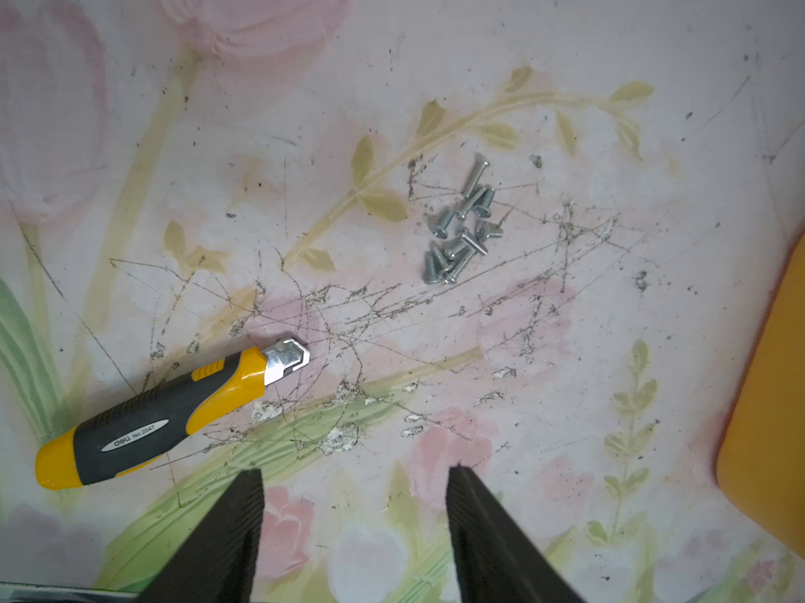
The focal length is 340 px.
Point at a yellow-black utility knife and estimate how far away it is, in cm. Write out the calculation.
Position in the image: (116, 441)
Edge pixels: (158, 386), (184, 438)
Size in the image = √((184 − 158)² + (438 − 386)²) = 58 px
Real size ≈ 3.2 cm
Distance = focal length × real size ÷ size in the image = 340 × 3.2 ÷ 58 = 18.8 cm
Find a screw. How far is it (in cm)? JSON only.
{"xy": [481, 165], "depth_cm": 20.2}
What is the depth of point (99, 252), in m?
0.19
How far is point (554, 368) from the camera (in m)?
0.24
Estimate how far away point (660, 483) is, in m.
0.27
